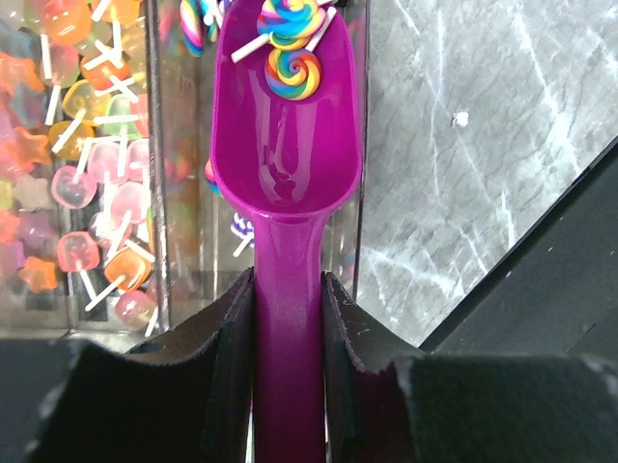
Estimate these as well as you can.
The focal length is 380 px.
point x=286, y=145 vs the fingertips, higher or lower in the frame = higher
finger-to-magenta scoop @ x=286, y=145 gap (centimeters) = 5.5
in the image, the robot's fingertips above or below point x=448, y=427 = above
